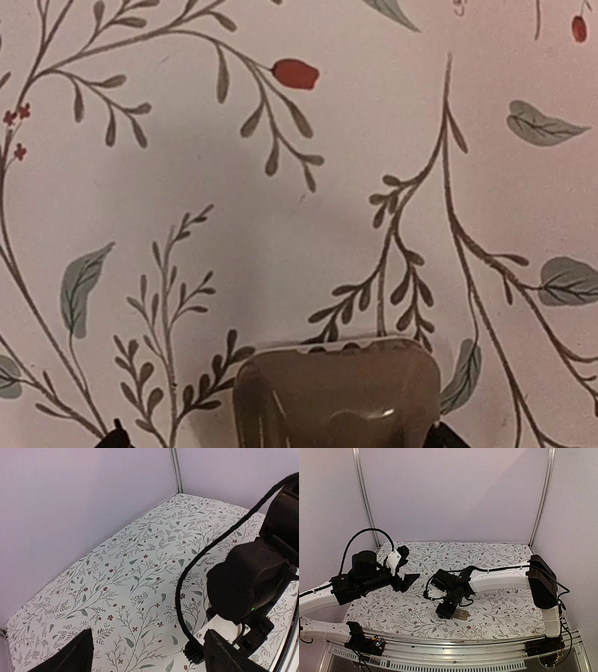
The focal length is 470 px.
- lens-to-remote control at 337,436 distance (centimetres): 9.4
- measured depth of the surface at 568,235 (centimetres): 11.6
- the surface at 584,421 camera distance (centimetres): 12.2
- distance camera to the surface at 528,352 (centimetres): 11.9
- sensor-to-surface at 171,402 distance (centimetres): 11.7
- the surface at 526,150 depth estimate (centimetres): 11.4
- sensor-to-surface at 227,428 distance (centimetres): 11.8
